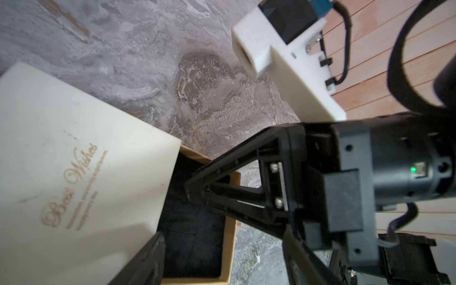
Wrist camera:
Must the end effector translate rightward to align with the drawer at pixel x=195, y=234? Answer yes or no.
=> no
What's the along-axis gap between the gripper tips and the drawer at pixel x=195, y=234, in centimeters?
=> 2.4 centimeters
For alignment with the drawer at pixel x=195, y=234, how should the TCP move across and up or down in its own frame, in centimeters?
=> 2.4 centimeters to the left, then 3.2 centimeters down
